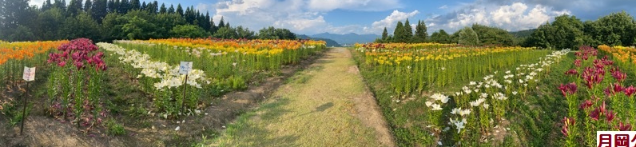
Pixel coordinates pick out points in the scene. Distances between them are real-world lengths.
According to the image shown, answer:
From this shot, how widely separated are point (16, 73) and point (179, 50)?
6600 mm

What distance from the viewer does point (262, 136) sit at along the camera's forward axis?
19.0ft

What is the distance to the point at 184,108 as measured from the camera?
656 centimetres

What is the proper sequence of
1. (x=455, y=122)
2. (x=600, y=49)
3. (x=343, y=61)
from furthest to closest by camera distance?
(x=600, y=49) > (x=343, y=61) > (x=455, y=122)

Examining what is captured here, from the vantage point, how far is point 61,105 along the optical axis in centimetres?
600

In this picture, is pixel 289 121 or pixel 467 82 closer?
pixel 289 121

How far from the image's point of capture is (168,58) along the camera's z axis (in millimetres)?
12028

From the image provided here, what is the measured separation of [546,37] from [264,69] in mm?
49785

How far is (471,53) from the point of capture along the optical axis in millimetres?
15226

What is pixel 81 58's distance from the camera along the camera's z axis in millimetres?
6203

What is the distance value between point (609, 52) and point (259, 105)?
21.0 meters

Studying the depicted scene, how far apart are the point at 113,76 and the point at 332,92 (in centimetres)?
666

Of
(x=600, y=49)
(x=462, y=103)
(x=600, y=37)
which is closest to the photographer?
(x=462, y=103)

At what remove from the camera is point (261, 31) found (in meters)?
51.7

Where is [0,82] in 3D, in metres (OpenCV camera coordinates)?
(-6.27, 0.18, 6.67)

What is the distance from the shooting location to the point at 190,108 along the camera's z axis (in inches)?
266

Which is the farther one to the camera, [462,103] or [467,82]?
[467,82]

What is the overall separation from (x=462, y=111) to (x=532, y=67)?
5466mm

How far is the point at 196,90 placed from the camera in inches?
272

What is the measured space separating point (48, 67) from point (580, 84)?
51.0 feet

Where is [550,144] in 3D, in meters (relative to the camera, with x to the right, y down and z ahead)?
(3.53, 1.07, 4.84)

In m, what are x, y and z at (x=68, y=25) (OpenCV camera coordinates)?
(-38.50, -7.50, 51.49)

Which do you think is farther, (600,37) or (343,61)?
(600,37)
